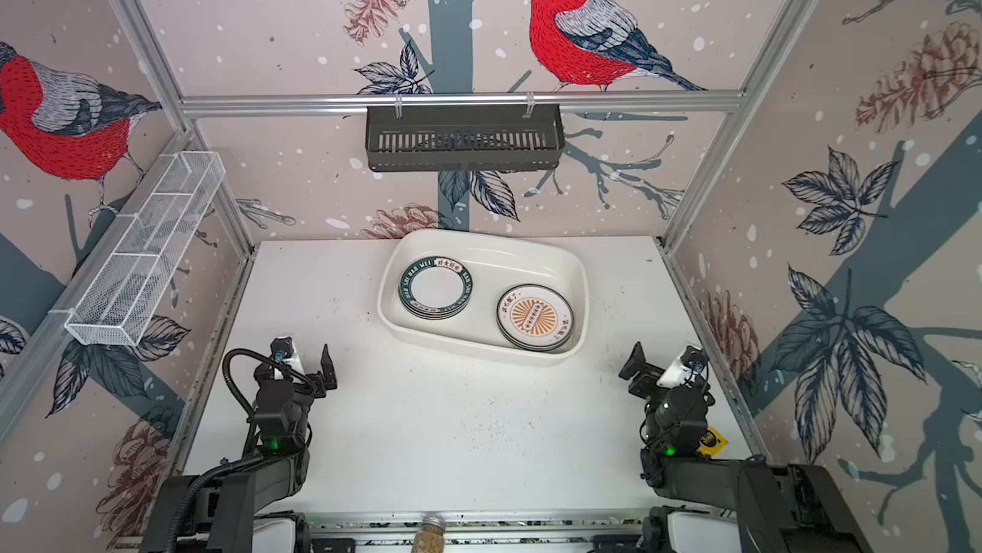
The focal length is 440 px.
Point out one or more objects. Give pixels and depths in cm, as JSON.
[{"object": "green rim plate", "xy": [436, 287], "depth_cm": 110.6}]
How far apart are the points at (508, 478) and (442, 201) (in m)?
0.688
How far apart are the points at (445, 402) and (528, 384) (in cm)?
18.5
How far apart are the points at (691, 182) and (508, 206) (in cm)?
45.6
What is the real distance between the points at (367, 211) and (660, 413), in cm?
83.9
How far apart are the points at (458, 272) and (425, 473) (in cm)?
49.0
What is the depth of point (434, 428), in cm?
90.2
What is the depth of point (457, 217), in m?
1.223
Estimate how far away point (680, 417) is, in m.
0.663
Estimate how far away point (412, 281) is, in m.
1.116
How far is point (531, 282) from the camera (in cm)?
113.3
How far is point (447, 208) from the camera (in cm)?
119.9
